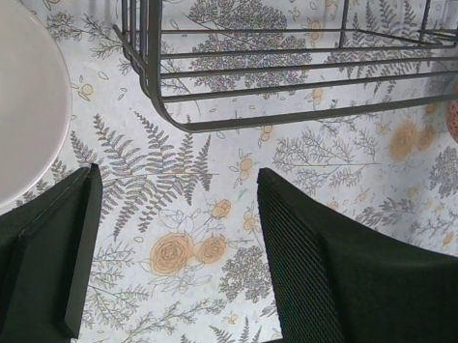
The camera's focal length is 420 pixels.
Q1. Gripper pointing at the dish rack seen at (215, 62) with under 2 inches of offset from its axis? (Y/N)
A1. N

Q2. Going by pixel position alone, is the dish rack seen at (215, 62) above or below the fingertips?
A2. In the photo, the dish rack seen at (215, 62) is above the fingertips.

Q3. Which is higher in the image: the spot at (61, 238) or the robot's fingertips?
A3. The robot's fingertips are higher in the image.

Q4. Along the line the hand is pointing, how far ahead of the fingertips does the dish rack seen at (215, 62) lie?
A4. 158 millimeters in the pointing direction.

